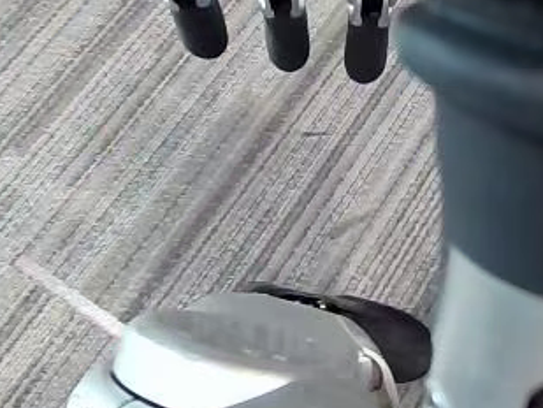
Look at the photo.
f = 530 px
How far are the point at (375,248) and the point at (496,298) from each other? Use centimetres.
45.4
How far does the camera sit from the point at (301,280)? Use centimetres.
51.2
Work out how far the point at (538,50) is from the camera's viewpoint. Use centimetres.
4.8
Which is farther from the spot the photo was taken from, the point at (473,384) or the point at (48,46)?
point at (48,46)
Measure the straight-line distance from the point at (473,384) to the point at (48,46). Use centimetres.
59.0
